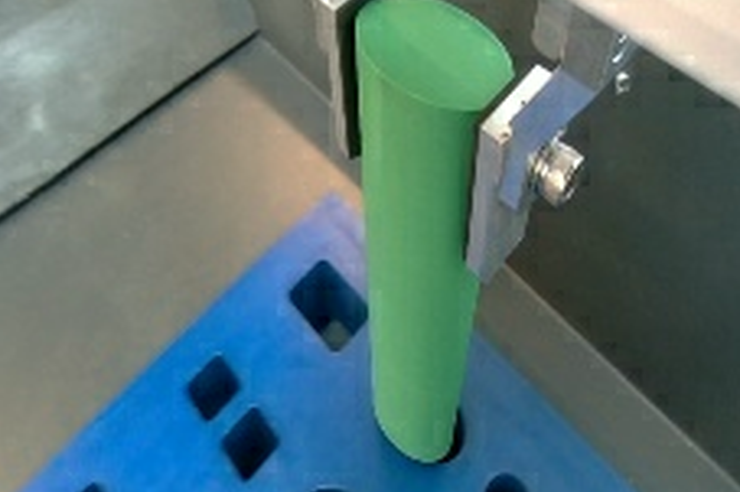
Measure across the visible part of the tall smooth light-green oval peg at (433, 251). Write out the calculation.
Physical size ≈ 14.7 cm
Edge pixels: (433, 1), (433, 457)
Size in pixels = 457 - 1 = 456 px
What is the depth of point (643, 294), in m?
0.289
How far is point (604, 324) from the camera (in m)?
0.313
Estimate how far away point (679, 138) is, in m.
0.245
